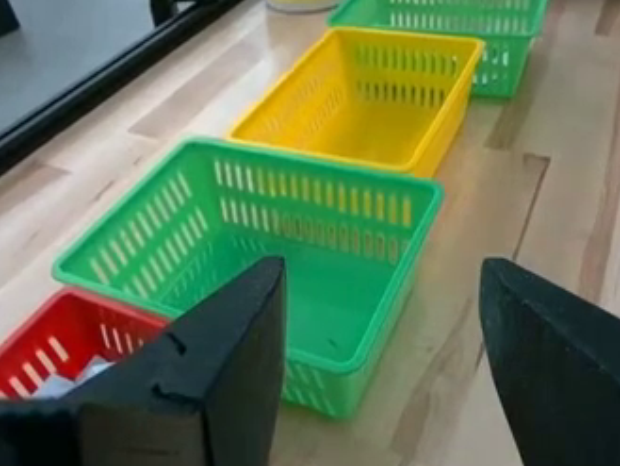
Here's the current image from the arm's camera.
Question: Splitting the image down the middle, would the left piece hold more or less of the red plastic bin near (83, 327) than the right piece?
Answer: more

Question: To drag the red plastic bin near (83, 327) toward the centre of the photo, which way should it be pulled, right or left?
Answer: right

